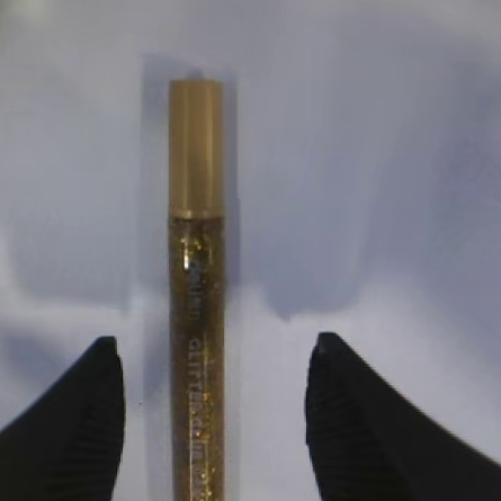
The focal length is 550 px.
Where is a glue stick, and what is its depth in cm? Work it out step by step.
Position in the image: (195, 301)
Opposite edges: (170, 301), (224, 301)
Size in pixels = 224 − 170 = 54 px
Real size ≈ 1.4 cm
Depth = focal length × real size ÷ size in pixels = 550 × 1.4 ÷ 54 = 14.3 cm
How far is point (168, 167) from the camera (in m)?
0.140
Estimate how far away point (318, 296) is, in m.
0.145
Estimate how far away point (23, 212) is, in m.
0.147
